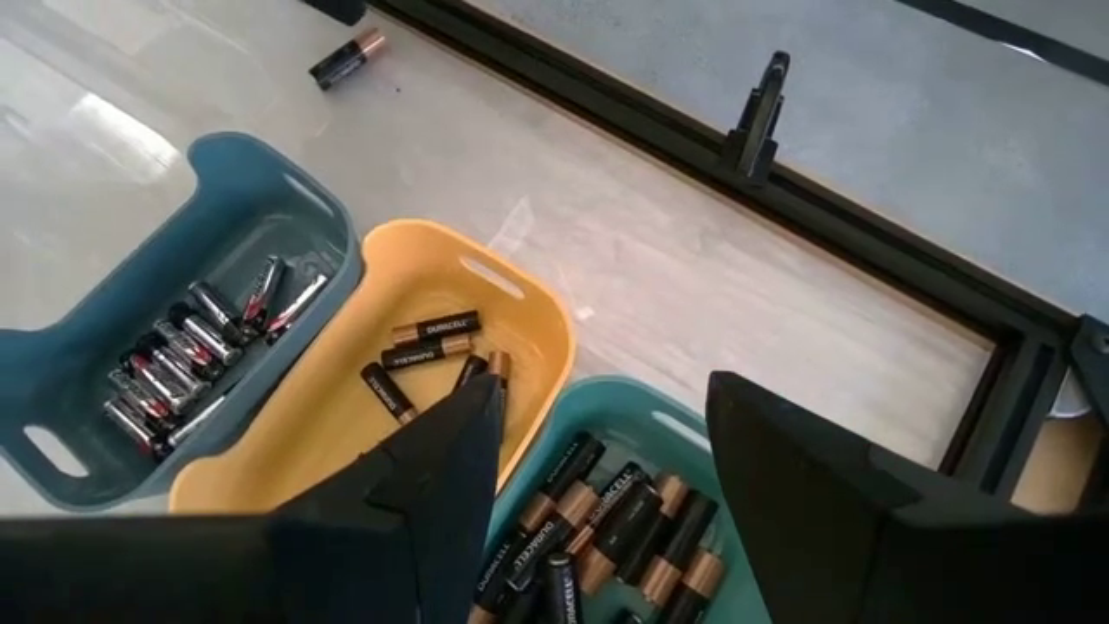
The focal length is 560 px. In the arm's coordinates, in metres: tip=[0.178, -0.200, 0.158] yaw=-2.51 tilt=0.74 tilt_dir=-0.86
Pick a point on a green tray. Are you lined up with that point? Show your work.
Green tray: pixel (740, 588)
Where the gripper would land, going straight down: (599, 475)
Error right in the picture ≈ 0.056 m
Error up in the picture ≈ -0.045 m
Picture right, in the arm's axes = (cos(yaw), sin(yaw)) = (cos(-2.51), sin(-2.51)) = (-0.807, -0.590)
Picture up, in the arm's axes = (-sin(yaw), cos(yaw)) = (0.590, -0.807)
Move = error right * picture right + error up * picture up = 0.056 * (-0.807, -0.590) + (-0.045) * (0.590, -0.807) = (-0.072, 0.003) m
New position = tip + move = (0.178, -0.200) + (-0.072, 0.003) = (0.106, -0.197) m
Length of the move = sqrt((-0.072)^2 + 0.003^2) = 0.072 m
Lined up (within 0.02 m)? 0.072 >= 0.02, so no
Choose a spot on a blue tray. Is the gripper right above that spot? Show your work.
Blue tray: pixel (227, 174)
Where the gripper would land, going straight down: (599, 475)
Error right in the picture ≈ -0.176 m
Error up in the picture ≈ 0.136 m
Picture right, in the arm's axes = (cos(yaw), sin(yaw)) = (cos(-2.51), sin(-2.51)) = (-0.807, -0.590)
Picture up, in the arm's axes = (-sin(yaw), cos(yaw)) = (0.590, -0.807)
Move = error right * picture right + error up * picture up = -0.176 * (-0.807, -0.590) + 0.136 * (0.590, -0.807) = (0.222, -0.006) m
New position = tip + move = (0.178, -0.200) + (0.222, -0.006) = (0.400, -0.206) m
Length of the move = sqrt(0.222^2 + (-0.006)^2) = 0.222 m
Lined up (within 0.02 m)? 0.222 >= 0.02, so no
